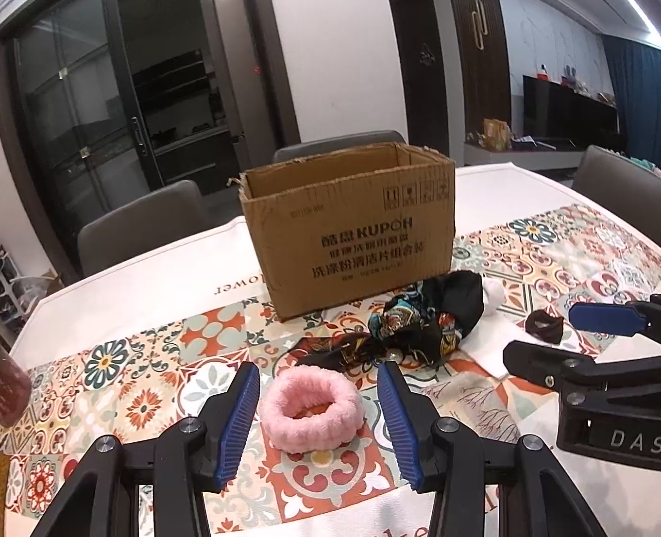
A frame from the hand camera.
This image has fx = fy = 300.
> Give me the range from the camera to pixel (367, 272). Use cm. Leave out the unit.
33.8
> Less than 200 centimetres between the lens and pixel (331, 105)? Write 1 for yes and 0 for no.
1
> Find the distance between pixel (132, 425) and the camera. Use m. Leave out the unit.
0.241
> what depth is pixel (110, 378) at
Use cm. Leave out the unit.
29.9
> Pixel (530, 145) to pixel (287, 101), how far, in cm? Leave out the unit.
239.9
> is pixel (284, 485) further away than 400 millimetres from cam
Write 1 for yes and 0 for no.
0
